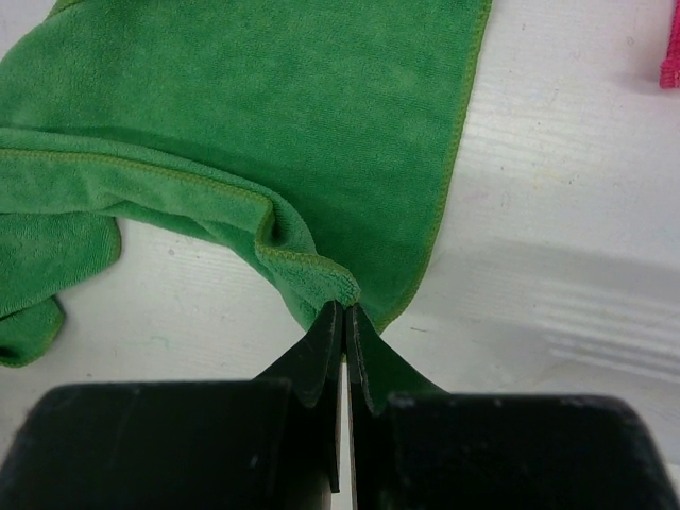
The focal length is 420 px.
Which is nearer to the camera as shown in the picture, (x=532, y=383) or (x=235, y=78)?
(x=235, y=78)

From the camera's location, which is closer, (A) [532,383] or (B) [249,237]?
(B) [249,237]

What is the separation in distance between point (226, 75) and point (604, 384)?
0.275 meters

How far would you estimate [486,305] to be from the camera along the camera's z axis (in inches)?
9.42

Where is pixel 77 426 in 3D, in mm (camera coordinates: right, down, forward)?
(-21, 13, 32)

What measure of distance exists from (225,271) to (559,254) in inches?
7.59

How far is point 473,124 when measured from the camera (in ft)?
0.708

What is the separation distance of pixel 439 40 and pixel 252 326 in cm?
19.3

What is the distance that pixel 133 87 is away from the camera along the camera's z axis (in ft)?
0.746

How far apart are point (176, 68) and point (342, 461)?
0.214 m

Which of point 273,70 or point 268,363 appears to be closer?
point 273,70

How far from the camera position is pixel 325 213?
23.1cm

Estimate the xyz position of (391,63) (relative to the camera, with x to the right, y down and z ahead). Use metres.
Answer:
(0.022, -0.101, 0.211)

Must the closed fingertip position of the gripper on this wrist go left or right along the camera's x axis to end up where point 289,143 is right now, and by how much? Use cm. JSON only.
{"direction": "left", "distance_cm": 3.1}

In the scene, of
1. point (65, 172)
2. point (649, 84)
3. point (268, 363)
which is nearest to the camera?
point (649, 84)

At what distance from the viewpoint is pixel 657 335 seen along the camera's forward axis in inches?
9.05

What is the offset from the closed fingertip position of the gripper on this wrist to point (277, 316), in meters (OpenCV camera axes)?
(-0.042, 0.016, 0.110)

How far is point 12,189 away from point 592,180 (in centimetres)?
31.2

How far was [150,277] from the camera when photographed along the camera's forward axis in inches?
10.42

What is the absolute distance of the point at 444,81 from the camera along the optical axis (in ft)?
0.689

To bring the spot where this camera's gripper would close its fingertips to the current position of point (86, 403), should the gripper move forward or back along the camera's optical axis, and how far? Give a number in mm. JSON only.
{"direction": "back", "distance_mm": 116}

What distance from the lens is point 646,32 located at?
7.67 inches

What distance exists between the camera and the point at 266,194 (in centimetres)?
21.9

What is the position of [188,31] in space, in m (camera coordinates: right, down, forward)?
(-0.085, -0.122, 0.219)

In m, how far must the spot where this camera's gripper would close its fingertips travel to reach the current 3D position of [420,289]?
0.102

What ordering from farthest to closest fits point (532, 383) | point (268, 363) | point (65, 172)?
point (268, 363), point (532, 383), point (65, 172)

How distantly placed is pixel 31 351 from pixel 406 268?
0.813 ft
